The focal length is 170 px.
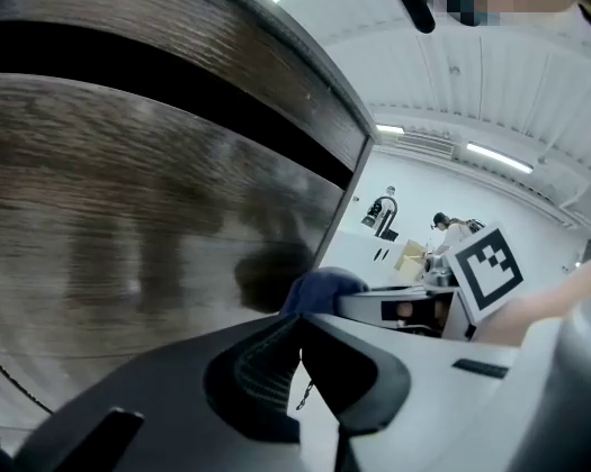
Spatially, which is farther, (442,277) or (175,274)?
(442,277)

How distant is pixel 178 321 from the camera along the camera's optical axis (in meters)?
0.12

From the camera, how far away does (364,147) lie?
184 mm

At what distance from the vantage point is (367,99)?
2.73m

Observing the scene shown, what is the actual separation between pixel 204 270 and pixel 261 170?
0.290ft

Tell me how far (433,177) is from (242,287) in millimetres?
4656

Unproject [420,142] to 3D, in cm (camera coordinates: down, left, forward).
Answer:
(-206.6, -276.3, 297.7)

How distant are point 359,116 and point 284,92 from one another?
0.10 metres

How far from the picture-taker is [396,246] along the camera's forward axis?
1378 millimetres

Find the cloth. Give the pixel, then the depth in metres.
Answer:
[321,287], 0.176 metres

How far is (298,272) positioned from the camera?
214 mm

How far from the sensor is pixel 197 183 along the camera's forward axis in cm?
9.2

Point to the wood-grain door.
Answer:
[100, 236]

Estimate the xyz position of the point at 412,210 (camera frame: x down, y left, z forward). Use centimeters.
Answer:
(-59.0, -276.2, 354.6)

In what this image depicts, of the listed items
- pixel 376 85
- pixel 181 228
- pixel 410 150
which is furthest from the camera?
pixel 410 150

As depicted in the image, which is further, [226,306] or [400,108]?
[400,108]

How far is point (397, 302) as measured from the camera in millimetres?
139

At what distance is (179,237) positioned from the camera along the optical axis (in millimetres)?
99

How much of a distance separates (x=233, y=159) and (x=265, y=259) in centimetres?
9.6
